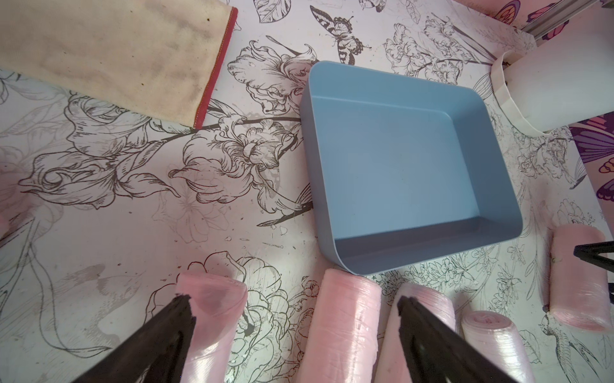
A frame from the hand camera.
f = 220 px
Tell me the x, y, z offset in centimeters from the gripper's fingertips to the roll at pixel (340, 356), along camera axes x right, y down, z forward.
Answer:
[2.9, 5.6, 4.9]
